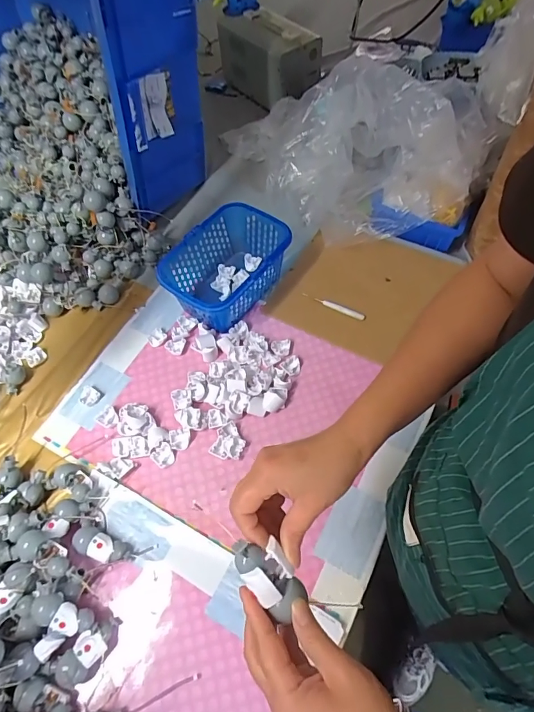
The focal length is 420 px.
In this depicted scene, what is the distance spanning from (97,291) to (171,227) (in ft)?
0.697

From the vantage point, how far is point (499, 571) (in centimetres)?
33.5

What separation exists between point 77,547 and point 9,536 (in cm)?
8.5

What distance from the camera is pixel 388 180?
797 millimetres

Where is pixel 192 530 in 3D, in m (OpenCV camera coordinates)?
(-0.106, 0.247, 0.595)

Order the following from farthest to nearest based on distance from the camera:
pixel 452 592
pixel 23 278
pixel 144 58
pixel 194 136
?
pixel 194 136 → pixel 23 278 → pixel 144 58 → pixel 452 592

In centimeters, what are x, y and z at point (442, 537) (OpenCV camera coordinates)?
(16.2, 16.7, 38.7)

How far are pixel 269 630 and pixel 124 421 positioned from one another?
42.3 centimetres

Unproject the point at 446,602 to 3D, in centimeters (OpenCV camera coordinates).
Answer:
(16.7, 23.0, 39.1)

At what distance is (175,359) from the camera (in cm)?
73.6

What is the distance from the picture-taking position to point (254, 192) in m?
0.945

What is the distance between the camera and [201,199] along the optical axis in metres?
0.938

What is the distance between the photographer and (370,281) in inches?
31.64

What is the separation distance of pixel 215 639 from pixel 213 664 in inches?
1.00

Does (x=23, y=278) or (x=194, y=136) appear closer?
(x=23, y=278)

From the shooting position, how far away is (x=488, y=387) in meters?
0.301

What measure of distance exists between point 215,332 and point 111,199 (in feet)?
1.039

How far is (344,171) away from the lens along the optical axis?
82.9 cm

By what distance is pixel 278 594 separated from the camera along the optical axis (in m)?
0.329

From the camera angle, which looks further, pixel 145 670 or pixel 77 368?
pixel 77 368

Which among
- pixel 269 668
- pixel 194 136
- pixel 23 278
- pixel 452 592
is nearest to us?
pixel 269 668

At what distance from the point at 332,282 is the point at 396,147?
11.18 inches

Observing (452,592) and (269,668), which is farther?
(452,592)
